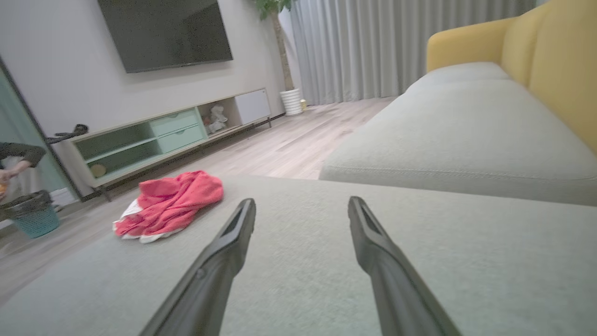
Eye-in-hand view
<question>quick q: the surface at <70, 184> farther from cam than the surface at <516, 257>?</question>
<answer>yep</answer>
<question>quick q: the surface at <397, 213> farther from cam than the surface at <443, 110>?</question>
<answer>nope</answer>
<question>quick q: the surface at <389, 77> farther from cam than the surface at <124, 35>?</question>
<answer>yep</answer>
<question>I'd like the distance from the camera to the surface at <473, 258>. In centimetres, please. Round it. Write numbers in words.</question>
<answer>twenty centimetres</answer>
